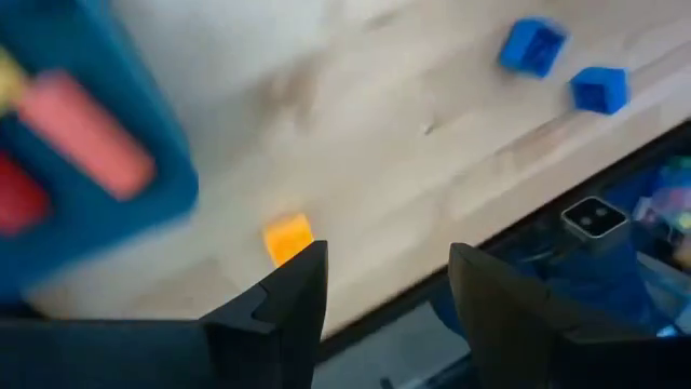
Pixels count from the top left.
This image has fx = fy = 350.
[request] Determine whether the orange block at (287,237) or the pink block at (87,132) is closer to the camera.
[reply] pink block
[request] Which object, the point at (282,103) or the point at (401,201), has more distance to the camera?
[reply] point at (401,201)
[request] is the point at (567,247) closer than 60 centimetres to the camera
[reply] yes
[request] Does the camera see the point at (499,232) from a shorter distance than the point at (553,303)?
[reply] no
